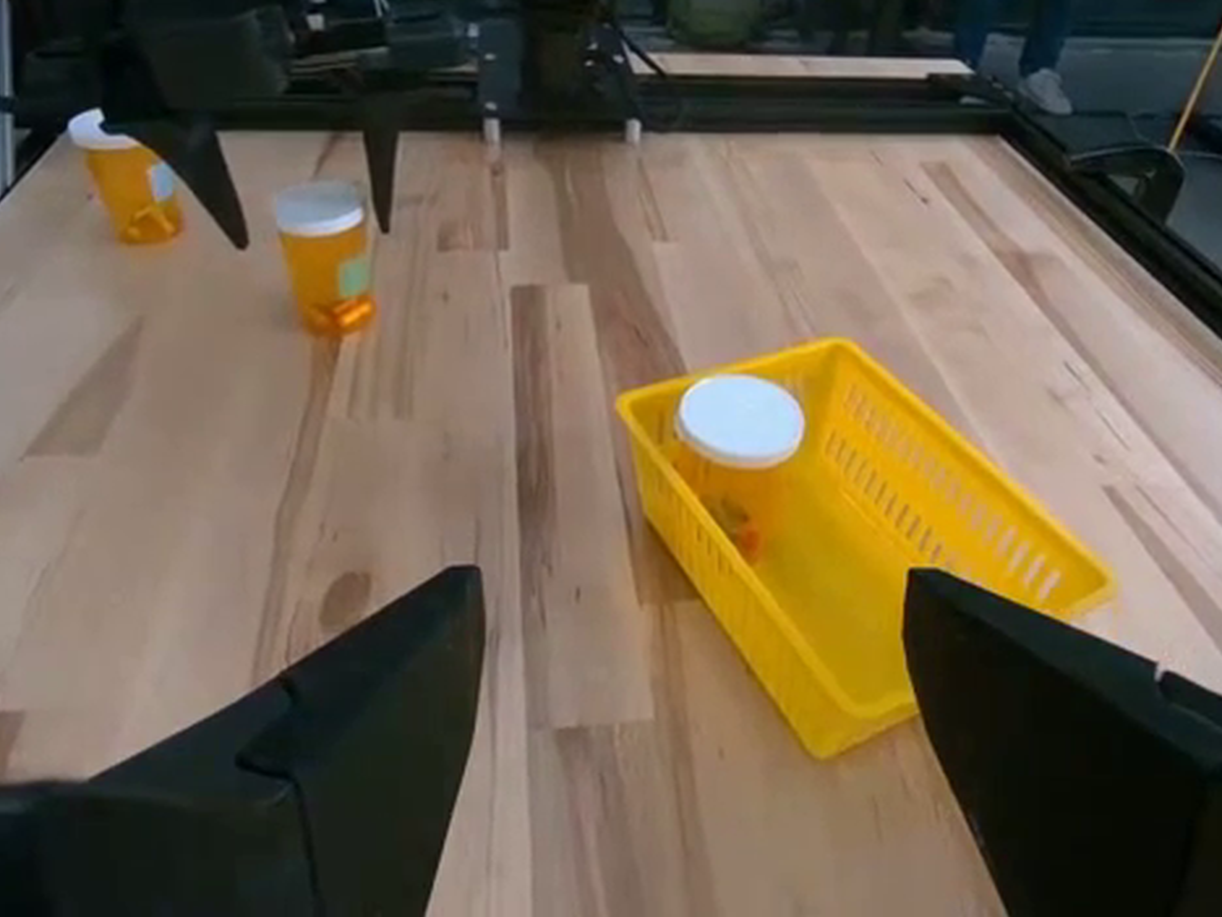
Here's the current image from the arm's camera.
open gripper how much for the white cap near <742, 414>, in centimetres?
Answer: I'd say 4.4 centimetres.
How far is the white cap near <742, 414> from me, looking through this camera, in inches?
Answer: The white cap near <742, 414> sits about 12.0 inches away.
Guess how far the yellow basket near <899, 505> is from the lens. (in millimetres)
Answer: 350 millimetres, roughly.
